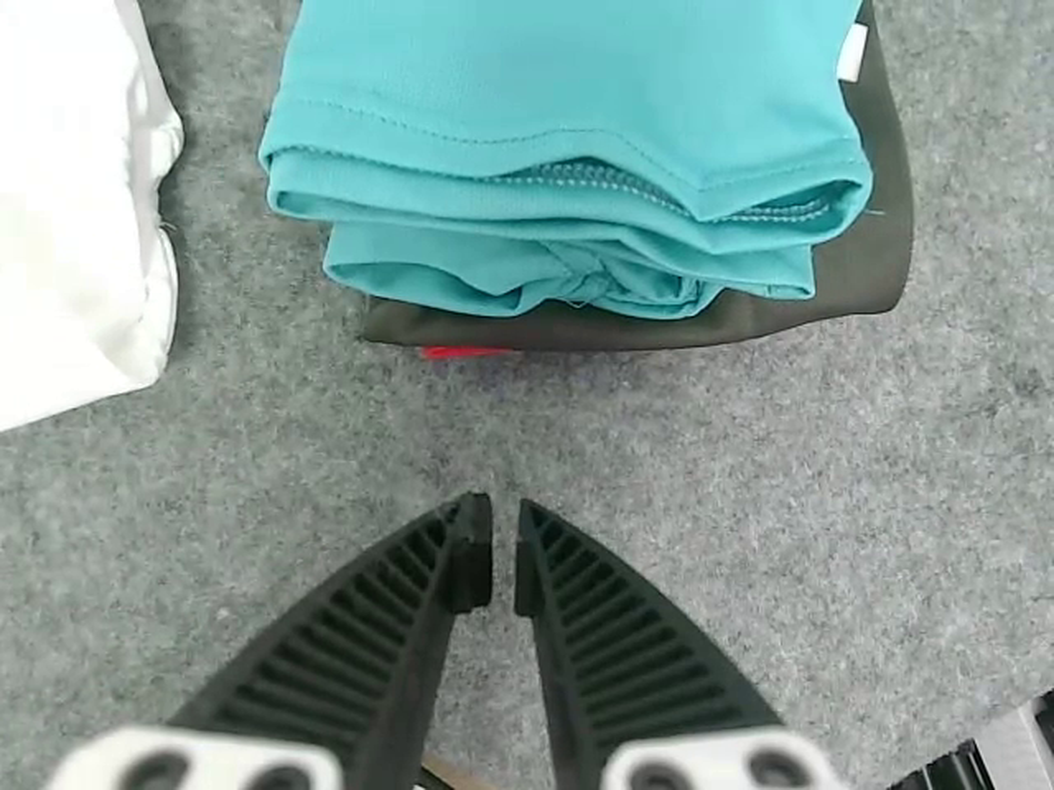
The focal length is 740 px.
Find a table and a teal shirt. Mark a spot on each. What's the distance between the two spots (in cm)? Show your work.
Table: pixel (692, 446), depth ~ 24.4 cm
Teal shirt: pixel (560, 97), depth ~ 18.0 cm
Gap across the image ~ 10.0 cm
Depth gap = 24.4 - 18.0 = 6.4 cm
Distance = sqrt(gap across the image**2 + depth gap**2) = sqrt(10.0**2 + 6.4**2) = 11.9 cm
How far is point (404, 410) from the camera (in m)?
0.226
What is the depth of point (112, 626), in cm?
20.4
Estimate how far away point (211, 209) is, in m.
0.220
